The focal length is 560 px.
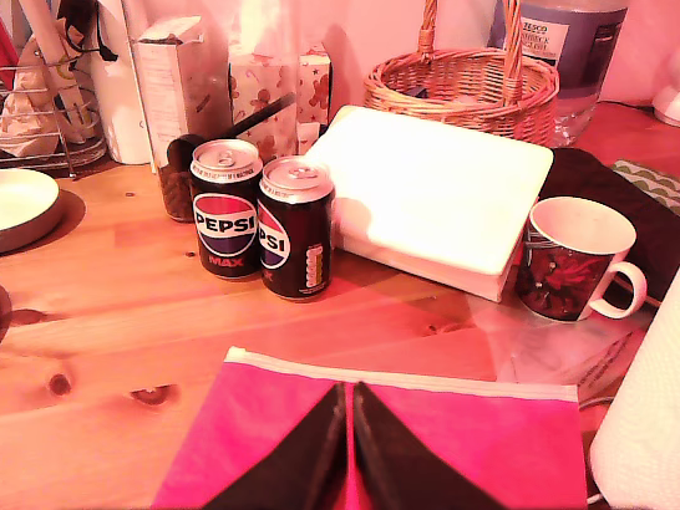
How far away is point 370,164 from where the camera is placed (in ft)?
1.72

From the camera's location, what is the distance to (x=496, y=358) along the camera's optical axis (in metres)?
0.43

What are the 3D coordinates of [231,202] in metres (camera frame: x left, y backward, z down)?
(0.086, -0.447, -0.042)

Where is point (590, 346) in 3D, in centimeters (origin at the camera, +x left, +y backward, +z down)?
(-20.0, -45.2, 7.3)

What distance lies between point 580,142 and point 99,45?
595 mm

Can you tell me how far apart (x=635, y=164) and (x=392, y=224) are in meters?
0.29

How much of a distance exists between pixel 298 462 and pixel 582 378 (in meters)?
0.39

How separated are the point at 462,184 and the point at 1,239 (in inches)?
16.22

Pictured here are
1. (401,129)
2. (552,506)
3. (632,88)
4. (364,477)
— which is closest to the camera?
(364,477)

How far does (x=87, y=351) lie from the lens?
0.42 m

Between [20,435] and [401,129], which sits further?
[401,129]

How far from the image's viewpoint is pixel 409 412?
15.23 inches

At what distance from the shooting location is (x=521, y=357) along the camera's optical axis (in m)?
0.44

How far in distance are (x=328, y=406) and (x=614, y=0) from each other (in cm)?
69.5

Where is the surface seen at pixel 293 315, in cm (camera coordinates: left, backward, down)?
(3.9, -46.5, 5.0)

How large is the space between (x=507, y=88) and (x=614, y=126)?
1.114ft

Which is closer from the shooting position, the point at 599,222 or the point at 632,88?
the point at 599,222

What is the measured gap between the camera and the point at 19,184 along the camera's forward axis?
57.4 centimetres

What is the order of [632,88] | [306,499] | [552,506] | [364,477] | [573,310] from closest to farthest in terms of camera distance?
[306,499] < [364,477] < [552,506] < [573,310] < [632,88]

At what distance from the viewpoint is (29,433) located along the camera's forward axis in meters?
0.36

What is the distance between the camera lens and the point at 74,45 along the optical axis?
0.56 metres

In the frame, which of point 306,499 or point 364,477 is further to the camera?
point 364,477

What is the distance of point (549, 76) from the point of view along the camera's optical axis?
0.61m
